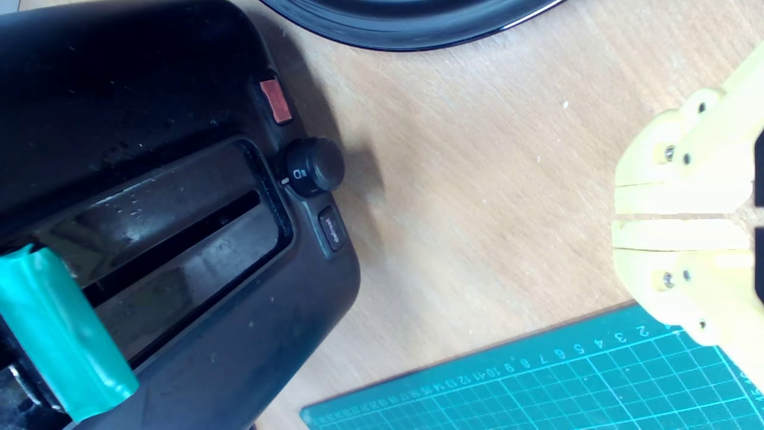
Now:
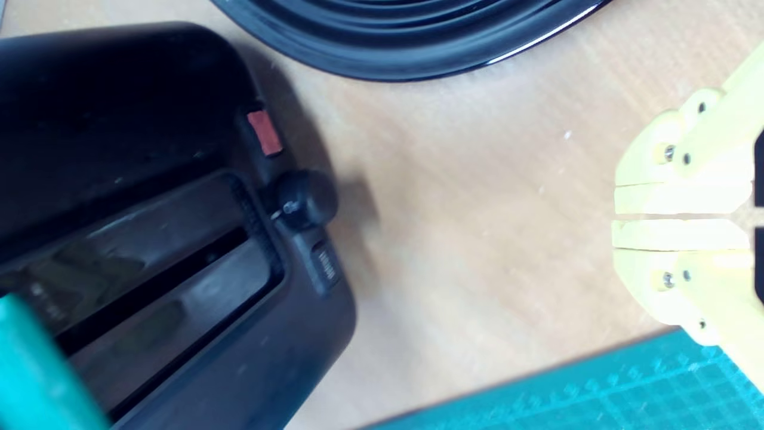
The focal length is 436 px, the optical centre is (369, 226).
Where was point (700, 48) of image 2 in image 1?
[696, 23]
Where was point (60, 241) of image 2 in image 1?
[86, 199]
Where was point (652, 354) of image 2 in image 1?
[638, 318]
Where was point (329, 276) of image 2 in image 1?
[335, 240]
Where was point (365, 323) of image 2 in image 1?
[368, 287]
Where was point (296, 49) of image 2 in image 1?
[306, 17]
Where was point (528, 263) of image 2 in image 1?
[524, 230]
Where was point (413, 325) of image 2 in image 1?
[413, 289]
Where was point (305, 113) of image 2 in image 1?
[312, 82]
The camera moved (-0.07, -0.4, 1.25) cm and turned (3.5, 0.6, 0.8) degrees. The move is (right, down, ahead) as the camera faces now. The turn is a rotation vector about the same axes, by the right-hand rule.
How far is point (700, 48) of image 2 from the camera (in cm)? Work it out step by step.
Same point in image 1: (696, 23)
Lens distortion: small
Without the rotation = (696, 23) rotated by (-3.5, -0.6, -0.8) degrees = (678, 52)
Shift in x = 678 - 700 = -22 px
Pixels from centre = 678 - 369 = 309 px
Depth = (focal length * move right - pixels from centre * move ahead) / shift = (436 * (-0.07) - 309 * 1.25) / (-22) = (-30.52 - 386.25) / (-22) = -416.77 / (-22) = 18.9 cm
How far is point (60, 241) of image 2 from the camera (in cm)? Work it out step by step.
Same point in image 1: (86, 199)
Lens distortion: small
Without the rotation = (86, 199) rotated by (-3.5, -0.6, -0.8) degrees = (80, 230)
Shift in x = 80 - 60 = 20 px
Pixels from centre = 80 - 369 = -289 px
Depth = (focal length * move right - pixels from centre * move ahead) / shift = (436 * (-0.07) - (-289) * 1.25) / 20 = (-30.52 - (-361.25)) / 20 = 330.73 / 20 = 16.5 cm
